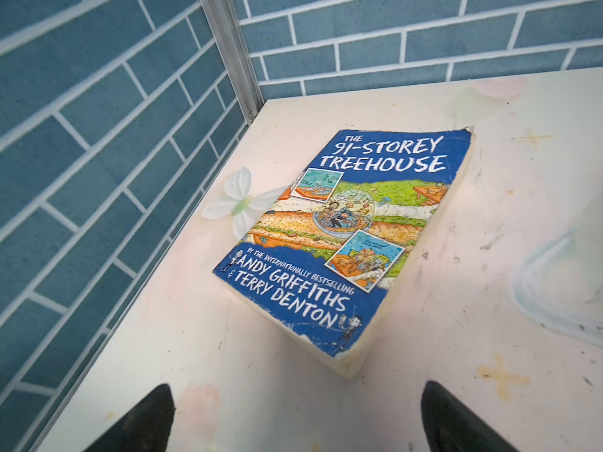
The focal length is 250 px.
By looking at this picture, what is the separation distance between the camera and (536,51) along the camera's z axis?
320 mm

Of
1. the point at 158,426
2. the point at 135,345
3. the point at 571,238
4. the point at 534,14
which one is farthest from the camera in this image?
the point at 534,14

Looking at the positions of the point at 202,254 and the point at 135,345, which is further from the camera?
the point at 202,254

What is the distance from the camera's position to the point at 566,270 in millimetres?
169

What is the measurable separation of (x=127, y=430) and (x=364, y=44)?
0.448 metres

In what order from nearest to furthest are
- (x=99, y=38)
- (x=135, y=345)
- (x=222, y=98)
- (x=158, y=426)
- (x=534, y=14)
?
(x=158, y=426)
(x=135, y=345)
(x=99, y=38)
(x=534, y=14)
(x=222, y=98)

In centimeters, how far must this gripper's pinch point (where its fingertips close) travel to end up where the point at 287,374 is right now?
8.7

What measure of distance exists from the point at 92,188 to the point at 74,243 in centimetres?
5.3

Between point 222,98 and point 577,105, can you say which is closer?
point 577,105

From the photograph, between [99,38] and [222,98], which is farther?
[222,98]

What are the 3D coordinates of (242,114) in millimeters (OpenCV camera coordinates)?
(-107, -188, 469)

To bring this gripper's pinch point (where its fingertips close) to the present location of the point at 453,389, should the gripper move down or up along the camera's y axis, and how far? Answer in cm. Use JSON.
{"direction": "down", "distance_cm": 3.4}

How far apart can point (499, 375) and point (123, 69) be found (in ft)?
1.337

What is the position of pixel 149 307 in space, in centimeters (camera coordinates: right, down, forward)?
(-14.2, 7.2, 23.1)

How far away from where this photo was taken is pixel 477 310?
0.167 m

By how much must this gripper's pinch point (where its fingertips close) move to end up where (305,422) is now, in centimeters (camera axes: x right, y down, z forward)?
(0.4, 5.8, 5.7)

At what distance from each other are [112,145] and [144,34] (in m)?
0.128

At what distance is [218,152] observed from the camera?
422mm

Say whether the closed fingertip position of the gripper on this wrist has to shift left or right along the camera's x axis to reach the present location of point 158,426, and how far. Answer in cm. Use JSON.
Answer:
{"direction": "left", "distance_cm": 4.5}

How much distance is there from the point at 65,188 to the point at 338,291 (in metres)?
0.263

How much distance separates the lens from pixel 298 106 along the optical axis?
395 mm

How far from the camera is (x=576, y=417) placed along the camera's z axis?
0.414 ft

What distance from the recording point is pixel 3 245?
196 millimetres

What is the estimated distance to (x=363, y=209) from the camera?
0.660 ft

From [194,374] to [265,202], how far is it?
0.544 feet

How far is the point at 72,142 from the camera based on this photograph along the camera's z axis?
0.237 metres

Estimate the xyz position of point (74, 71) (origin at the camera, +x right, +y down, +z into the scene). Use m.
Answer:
(-0.207, -0.132, 0.234)
